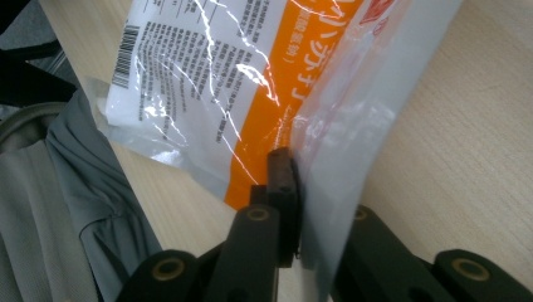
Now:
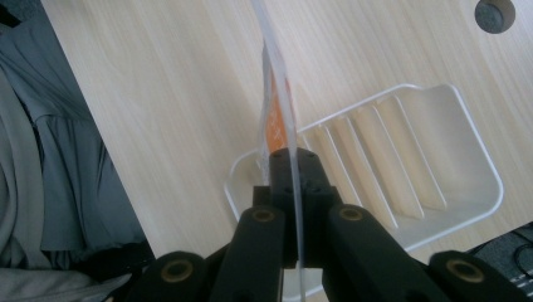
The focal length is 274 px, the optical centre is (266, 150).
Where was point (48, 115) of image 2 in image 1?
[96, 221]
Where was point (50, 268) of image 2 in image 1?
out of view
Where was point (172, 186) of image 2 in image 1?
out of view
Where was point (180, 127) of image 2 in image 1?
hidden
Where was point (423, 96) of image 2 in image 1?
out of view
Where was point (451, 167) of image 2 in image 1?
out of view
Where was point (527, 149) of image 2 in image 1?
out of view
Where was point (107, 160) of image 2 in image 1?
hidden
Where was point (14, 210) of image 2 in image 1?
out of view
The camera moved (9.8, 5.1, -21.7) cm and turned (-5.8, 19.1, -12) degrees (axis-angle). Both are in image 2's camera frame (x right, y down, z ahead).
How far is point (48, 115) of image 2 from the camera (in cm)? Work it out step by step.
Match in image 1: (96, 221)
Lens distortion: small
Without the rotation = (96, 221) rotated by (5.8, -19.1, 12) degrees = (-79, 151)
Shift in x = -79 − 48 = -127 px
Pixels from centre = -79 − 266 = -345 px
Depth = (focal length × move right − pixels from centre × move ahead) ÷ shift = (274 × 9.8 − (-345) × (-21.7)) ÷ (-127) = (2685.2 − 7486.5) ÷ (-127) = -4801.3 ÷ (-127) = 37.8 cm
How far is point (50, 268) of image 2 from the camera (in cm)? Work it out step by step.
Match in image 1: out of view, so can't triangulate
Estimated depth ≈ 40.8 cm
